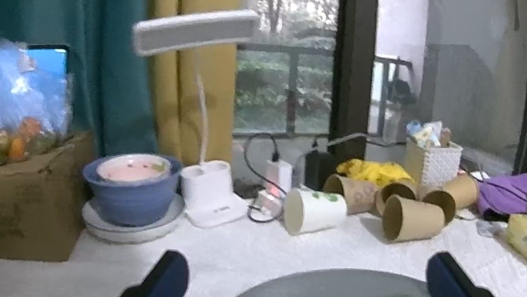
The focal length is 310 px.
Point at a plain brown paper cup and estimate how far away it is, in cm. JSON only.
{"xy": [407, 219], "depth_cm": 42.7}
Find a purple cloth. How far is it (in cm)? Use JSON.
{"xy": [506, 196], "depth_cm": 54.9}
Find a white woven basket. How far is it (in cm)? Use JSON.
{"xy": [435, 166], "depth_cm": 58.8}
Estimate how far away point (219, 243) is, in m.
0.429
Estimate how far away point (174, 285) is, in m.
0.096
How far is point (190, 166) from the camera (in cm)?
50.8
